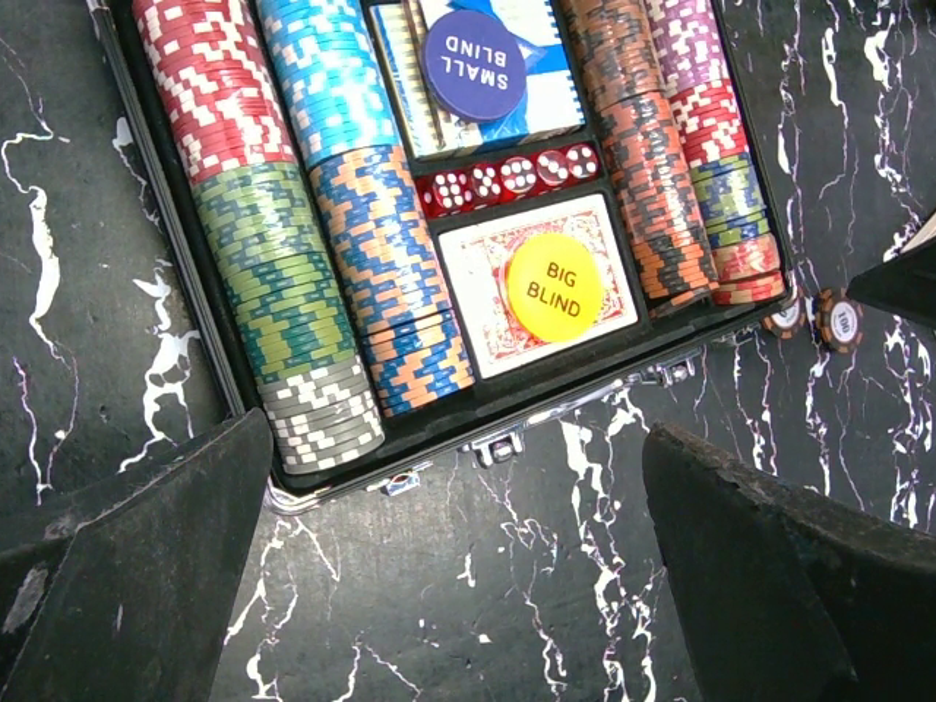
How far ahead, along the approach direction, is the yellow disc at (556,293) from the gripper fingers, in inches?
Roughly 5 in ahead of the tips.

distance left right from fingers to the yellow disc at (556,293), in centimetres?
Looks like 4 cm right.

